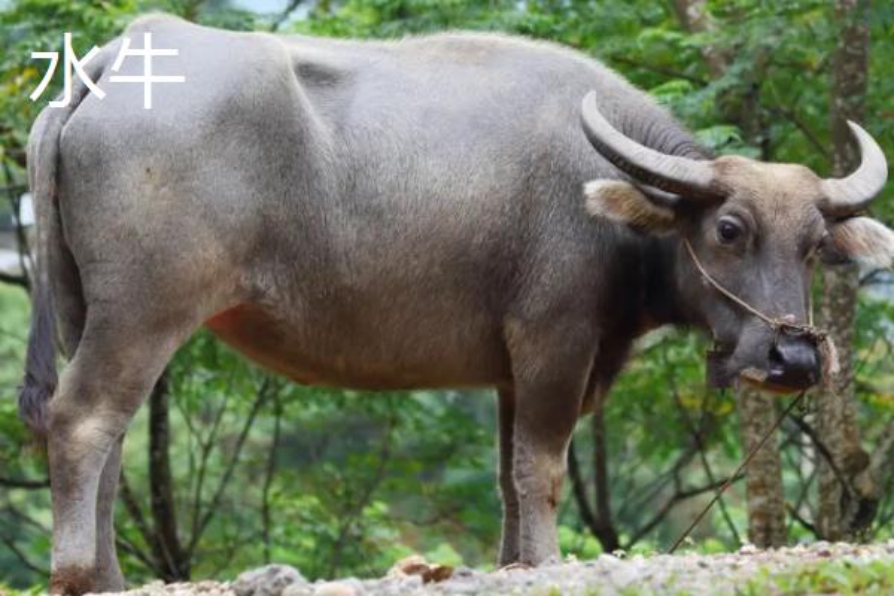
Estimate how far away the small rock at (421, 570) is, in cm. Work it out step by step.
Edge pixels: (394, 563), (452, 576)
True size ≈ 27.0 cm
Apparent size = √((452 − 394)² + (576 − 563)²) = 59 px
Focal length ≈ 3170 px
Depth = focal length × true size / apparent size = 3170 × 27.0 / 59 = 1450.7 cm
